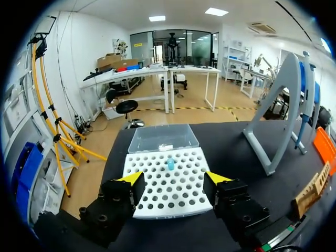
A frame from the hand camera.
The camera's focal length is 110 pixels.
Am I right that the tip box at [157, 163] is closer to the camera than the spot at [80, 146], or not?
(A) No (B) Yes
(B)
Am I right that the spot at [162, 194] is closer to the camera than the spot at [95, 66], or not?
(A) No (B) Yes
(B)
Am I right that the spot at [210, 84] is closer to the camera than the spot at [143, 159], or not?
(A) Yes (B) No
(B)
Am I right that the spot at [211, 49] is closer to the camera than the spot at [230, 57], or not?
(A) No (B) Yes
(A)
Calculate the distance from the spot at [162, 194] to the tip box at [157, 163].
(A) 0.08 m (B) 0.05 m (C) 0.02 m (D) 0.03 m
(B)
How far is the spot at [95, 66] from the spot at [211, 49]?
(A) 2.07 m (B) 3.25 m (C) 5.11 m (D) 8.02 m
(C)
